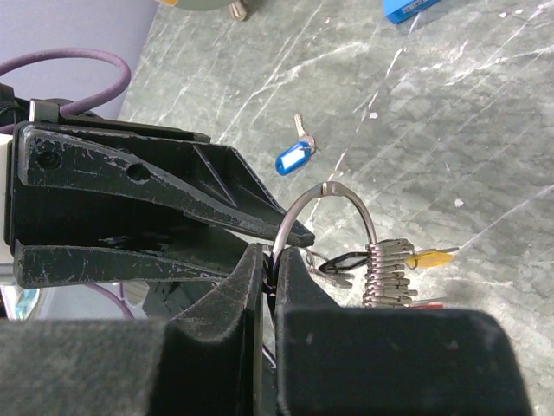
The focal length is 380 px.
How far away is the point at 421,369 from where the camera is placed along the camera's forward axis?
3.0cm

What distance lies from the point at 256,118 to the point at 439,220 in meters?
0.248

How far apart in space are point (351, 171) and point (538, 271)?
167 mm

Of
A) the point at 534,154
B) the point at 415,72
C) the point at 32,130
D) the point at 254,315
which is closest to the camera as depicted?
the point at 254,315

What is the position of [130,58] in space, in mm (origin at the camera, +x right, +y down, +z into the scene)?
(-267, -273, 693)

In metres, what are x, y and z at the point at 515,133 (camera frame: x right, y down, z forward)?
(0.169, -0.053, 0.257)

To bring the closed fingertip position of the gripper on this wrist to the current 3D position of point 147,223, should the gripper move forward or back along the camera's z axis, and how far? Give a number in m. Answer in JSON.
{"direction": "forward", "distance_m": 0.042}

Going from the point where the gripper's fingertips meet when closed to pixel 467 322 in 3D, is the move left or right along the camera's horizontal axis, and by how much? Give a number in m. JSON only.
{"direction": "right", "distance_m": 0.016}

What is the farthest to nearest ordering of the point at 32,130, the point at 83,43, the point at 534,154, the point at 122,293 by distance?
the point at 83,43 → the point at 122,293 → the point at 534,154 → the point at 32,130

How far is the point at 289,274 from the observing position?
4.25 inches

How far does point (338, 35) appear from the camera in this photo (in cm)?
37.8

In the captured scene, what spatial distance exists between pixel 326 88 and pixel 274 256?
287mm

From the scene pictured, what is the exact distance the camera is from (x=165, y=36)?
0.625 metres

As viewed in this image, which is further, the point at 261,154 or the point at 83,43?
the point at 83,43

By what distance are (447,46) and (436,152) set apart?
0.290 feet

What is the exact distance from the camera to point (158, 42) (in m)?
0.639

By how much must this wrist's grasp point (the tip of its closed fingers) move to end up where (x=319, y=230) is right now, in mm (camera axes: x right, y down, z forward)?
(41, 4, 214)

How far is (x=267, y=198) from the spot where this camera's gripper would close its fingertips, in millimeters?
44

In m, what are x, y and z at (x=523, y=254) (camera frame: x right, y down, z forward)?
(0.167, 0.031, 0.246)

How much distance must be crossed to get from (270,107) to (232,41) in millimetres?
134

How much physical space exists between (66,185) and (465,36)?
299 millimetres

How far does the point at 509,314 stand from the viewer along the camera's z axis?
0.247m

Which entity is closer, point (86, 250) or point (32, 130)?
point (32, 130)

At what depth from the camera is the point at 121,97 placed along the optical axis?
2.307 ft

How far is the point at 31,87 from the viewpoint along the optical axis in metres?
0.635

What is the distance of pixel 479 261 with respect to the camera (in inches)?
10.37

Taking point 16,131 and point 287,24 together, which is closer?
point 16,131
